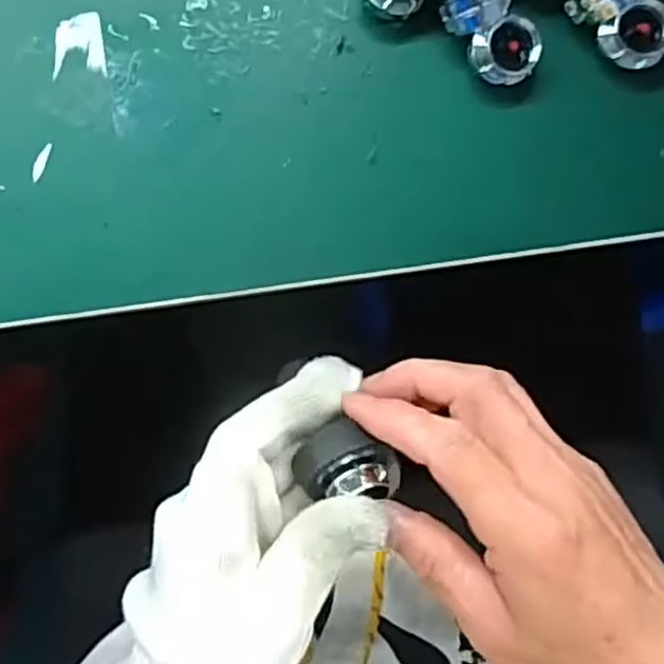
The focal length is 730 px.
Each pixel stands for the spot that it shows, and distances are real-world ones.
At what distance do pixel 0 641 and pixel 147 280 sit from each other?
694 millimetres

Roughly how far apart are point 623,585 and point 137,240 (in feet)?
0.646

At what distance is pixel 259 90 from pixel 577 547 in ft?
0.622

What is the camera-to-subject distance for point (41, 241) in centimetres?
26.6

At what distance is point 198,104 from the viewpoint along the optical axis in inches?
10.69

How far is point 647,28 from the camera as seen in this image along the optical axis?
0.884 feet

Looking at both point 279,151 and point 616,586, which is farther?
point 279,151

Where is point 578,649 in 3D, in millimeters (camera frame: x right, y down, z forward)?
(72, 94, 247)

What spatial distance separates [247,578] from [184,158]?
0.153 metres

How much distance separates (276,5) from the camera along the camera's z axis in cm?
27.5

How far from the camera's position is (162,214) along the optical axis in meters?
0.269

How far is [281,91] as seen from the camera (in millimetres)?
275

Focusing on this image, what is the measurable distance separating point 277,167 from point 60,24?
0.340 feet

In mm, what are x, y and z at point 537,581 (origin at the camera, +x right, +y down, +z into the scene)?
(61, 74, 245)

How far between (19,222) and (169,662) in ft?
0.544

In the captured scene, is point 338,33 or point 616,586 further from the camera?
point 338,33

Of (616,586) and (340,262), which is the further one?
(340,262)

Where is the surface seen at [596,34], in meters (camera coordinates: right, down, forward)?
(0.096, -0.111, 0.274)

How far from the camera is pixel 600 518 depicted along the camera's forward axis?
0.845 ft

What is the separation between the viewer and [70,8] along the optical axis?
267 millimetres

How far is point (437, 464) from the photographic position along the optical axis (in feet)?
0.849
